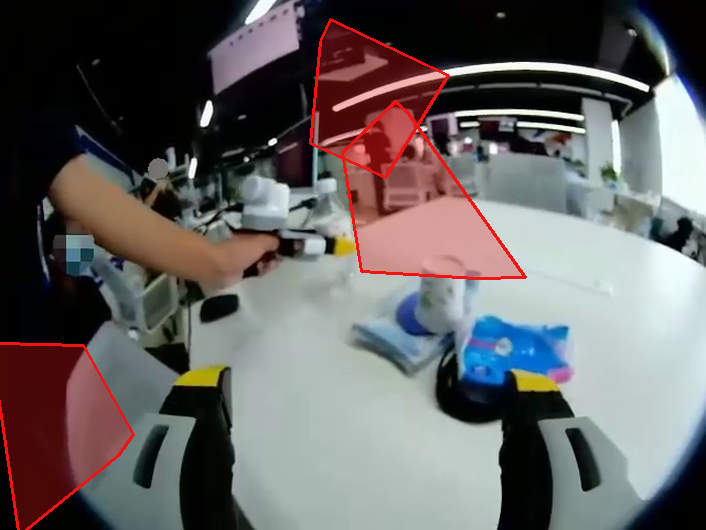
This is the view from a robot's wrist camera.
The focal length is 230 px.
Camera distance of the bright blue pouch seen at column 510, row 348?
Around 197 mm.
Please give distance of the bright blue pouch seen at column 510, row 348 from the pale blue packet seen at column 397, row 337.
That's roughly 140 mm.
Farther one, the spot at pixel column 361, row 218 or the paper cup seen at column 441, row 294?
My answer is the spot at pixel column 361, row 218.
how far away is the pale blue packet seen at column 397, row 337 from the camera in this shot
Close to 286 mm.
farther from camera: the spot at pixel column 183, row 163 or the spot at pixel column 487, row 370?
The spot at pixel column 183, row 163 is further.
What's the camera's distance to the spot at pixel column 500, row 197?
Maybe 1057 mm.
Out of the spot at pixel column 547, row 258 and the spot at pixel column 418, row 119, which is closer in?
The spot at pixel column 547, row 258 is nearer.
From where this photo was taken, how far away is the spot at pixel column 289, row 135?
About 686 mm.
